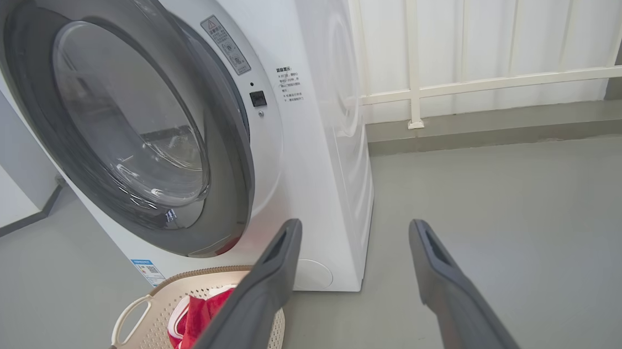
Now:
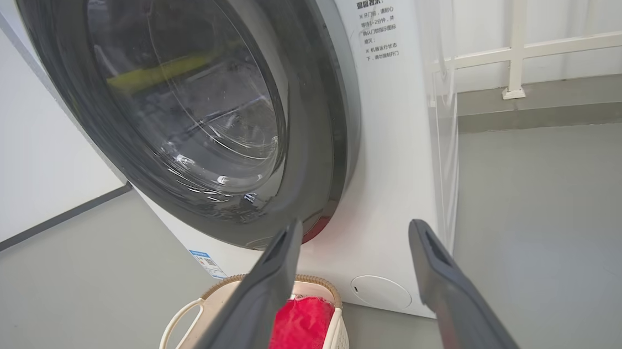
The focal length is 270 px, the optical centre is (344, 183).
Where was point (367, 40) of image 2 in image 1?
[283, 90]
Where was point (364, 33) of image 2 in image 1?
[282, 86]
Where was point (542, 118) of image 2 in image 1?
[437, 143]
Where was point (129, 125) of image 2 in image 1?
[88, 142]
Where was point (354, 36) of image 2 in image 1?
[276, 87]
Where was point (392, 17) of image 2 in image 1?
[297, 78]
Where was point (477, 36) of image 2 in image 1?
[387, 79]
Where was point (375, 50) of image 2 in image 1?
[289, 96]
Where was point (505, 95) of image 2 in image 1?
[409, 126]
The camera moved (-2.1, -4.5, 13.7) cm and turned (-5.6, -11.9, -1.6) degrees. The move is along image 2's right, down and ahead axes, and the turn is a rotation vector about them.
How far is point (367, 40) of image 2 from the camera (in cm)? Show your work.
Same point in image 1: (283, 90)
Lens distortion: small
With the camera's turn undone = (283, 90) rotated by (5.6, 11.9, 1.6) degrees = (342, 61)
Shift in x = 342 - 367 = -25 px
Pixels from centre = 342 - 344 = -2 px
Depth = (focal length × move right - pixels from centre × move ahead) / shift = (270 × (-2.1) - (-2) × 13.7) / (-25) = (-567 - (-27.4)) / (-25) = -539.6 / (-25) = 21.6 cm
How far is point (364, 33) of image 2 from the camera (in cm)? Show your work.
Same point in image 1: (282, 86)
Lens distortion: small
With the camera's turn undone = (282, 86) rotated by (5.6, 11.9, 1.6) degrees = (341, 57)
Shift in y = 57 - 33 = 24 px
Pixels from centre = 57 - 183 = -126 px
Depth = (focal length × move down - pixels from centre × move ahead) / shift = (270 × (-4.5) - (-126) × 13.7) / 24 = (-1215 - (-1726.2)) / 24 = 511.2 / 24 = 21.3 cm
